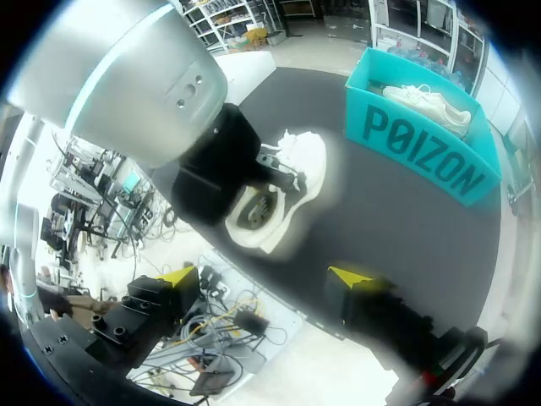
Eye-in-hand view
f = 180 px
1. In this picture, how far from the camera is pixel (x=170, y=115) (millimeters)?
Roughly 75 mm from the viewpoint.
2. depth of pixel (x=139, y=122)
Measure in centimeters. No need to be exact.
The depth is 7 cm.
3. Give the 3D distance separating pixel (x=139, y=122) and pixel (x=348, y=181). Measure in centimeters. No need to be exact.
About 38 cm, straight-line.
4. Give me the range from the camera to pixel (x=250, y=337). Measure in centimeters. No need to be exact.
The depth is 84 cm.
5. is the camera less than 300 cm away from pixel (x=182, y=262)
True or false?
true
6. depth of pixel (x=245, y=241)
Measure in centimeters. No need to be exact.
It's roughly 30 cm from the lens.
